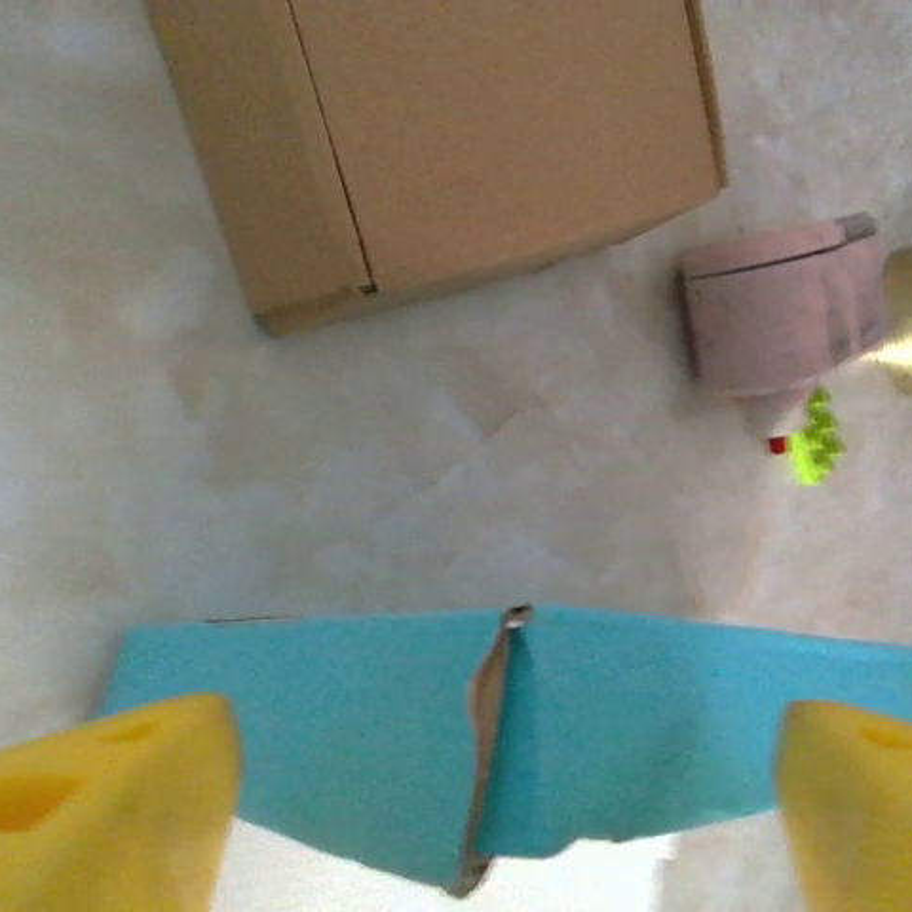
Question: Say the move that gets the fingers lined up with the brown cardboard box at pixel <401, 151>. Report lengths in m. Return JSON. Positive means right and down.
Answer: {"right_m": -0.023, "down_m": -0.062}

Question: Measured only along the gripper's pointing direction, how far away from the fingertips is the brown cardboard box? Report lengths in m. Return JSON.
Answer: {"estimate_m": 0.104}

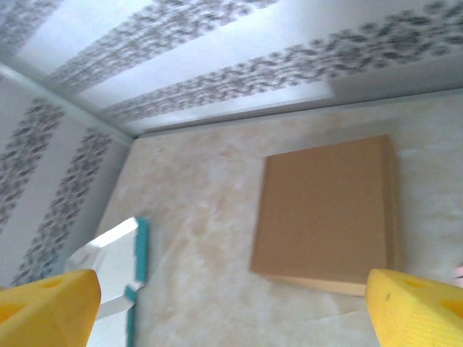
Question: Measured only along the gripper's pointing direction, how far away from the fingertips is the brown cardboard box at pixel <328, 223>? Report lengths in m. Return JSON.
Answer: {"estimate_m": 0.175}

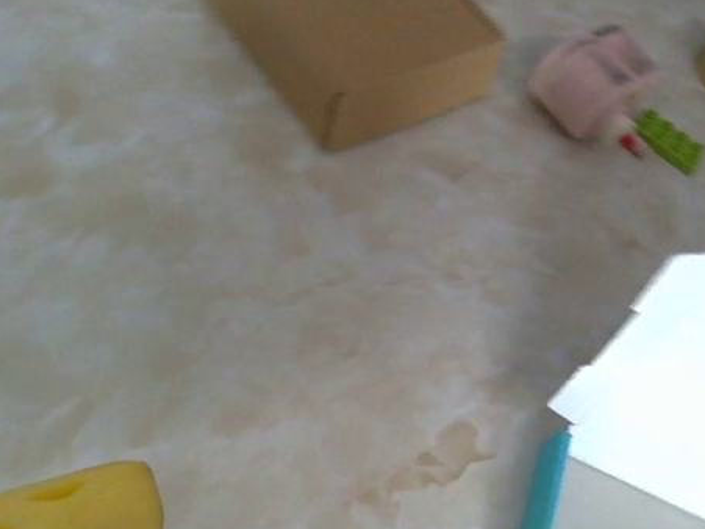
Question: Measured only along the gripper's pointing direction, how far away from the fingertips is the box at pixel <338, 2>? Report lengths in m. Return JSON.
Answer: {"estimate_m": 0.368}

